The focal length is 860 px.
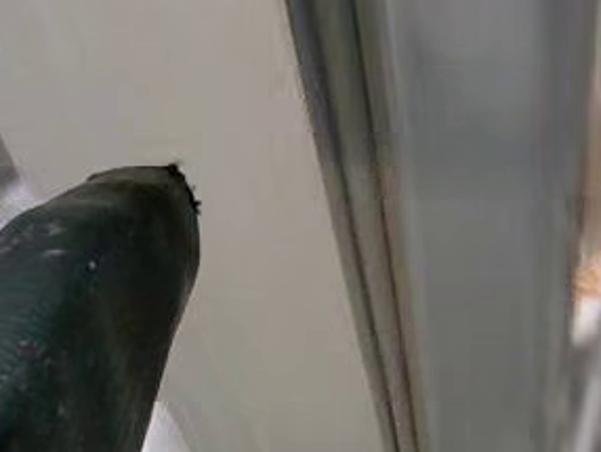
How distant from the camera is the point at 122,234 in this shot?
0.082 metres

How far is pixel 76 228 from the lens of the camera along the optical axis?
79mm

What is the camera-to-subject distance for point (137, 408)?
87 mm

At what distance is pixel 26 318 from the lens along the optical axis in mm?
68

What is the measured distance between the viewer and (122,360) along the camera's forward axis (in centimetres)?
8.0

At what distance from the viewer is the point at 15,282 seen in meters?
0.072
